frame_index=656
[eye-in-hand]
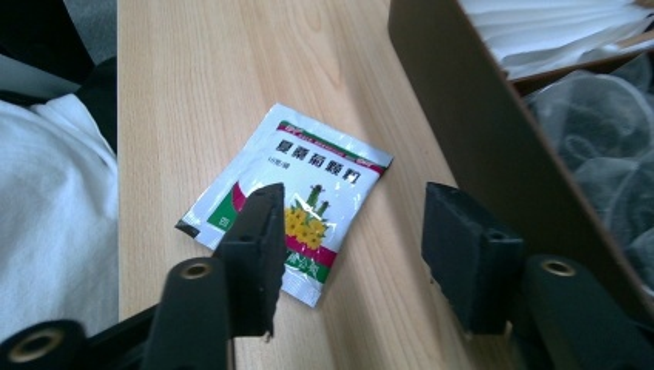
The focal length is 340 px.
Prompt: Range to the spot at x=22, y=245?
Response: About 14.4 cm

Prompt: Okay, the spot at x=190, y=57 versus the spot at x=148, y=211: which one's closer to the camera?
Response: The spot at x=148, y=211

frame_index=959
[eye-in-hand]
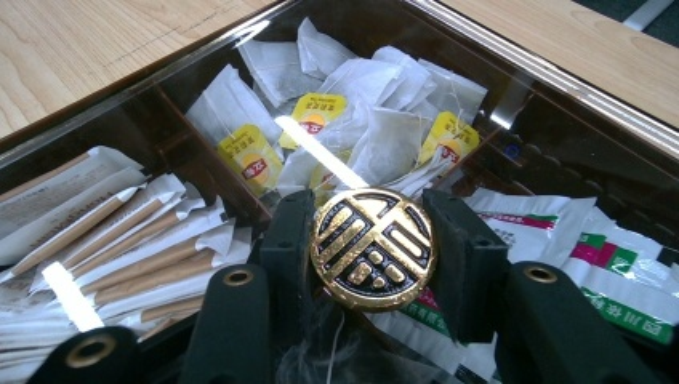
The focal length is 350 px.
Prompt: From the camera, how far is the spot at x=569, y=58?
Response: About 25.4 cm

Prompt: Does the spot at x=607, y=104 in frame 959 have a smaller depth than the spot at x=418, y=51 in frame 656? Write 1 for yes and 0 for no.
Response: 1

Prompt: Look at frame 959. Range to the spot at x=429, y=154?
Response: About 17.2 cm

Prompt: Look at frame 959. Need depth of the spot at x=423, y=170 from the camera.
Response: About 14.3 cm

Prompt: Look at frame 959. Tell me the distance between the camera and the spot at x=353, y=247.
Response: About 8.8 cm

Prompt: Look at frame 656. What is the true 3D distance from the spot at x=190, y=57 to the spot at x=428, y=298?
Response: About 18.9 cm

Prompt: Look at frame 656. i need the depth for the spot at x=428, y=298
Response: About 13.6 cm

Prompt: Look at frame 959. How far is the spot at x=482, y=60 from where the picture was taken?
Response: About 16.8 cm

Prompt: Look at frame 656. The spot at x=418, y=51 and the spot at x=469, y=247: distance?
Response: About 12.2 cm

